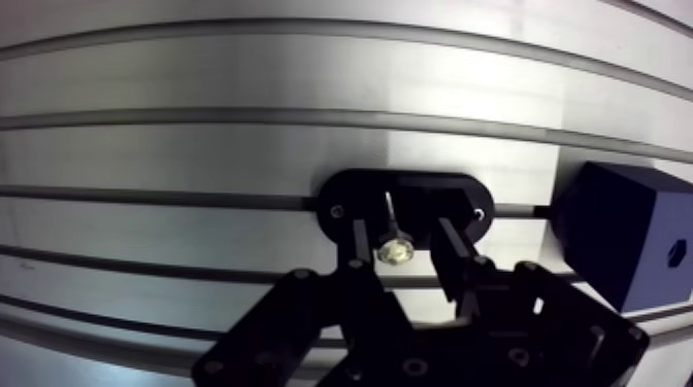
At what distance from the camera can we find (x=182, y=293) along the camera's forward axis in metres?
0.244

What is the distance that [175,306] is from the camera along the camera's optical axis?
0.247 m

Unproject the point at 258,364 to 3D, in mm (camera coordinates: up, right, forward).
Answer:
(-42, -18, 92)

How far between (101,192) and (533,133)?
0.922 feet

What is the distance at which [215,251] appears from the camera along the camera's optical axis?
0.771 feet

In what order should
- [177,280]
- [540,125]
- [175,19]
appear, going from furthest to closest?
[177,280] → [540,125] → [175,19]

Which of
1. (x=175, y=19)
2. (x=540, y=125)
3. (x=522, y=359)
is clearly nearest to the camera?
(x=522, y=359)

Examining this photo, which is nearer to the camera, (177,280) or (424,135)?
(424,135)

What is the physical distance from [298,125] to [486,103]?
0.353 ft

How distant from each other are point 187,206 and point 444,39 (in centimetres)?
18.0

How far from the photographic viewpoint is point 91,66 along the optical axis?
0.651 feet

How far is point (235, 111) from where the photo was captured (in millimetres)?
217

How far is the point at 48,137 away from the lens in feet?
0.688

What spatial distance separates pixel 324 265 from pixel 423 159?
86mm

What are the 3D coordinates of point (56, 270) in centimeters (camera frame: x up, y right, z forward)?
(-5.4, -20.5, 23.9)

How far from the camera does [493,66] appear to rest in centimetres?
20.4

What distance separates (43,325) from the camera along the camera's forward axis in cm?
25.6

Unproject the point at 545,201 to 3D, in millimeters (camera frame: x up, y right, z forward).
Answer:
(-2, 138, 230)

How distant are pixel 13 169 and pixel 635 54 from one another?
44.3 cm

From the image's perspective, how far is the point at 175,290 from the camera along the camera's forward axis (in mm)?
244

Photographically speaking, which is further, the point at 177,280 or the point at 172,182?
the point at 177,280

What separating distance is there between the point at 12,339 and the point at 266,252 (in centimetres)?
25.5
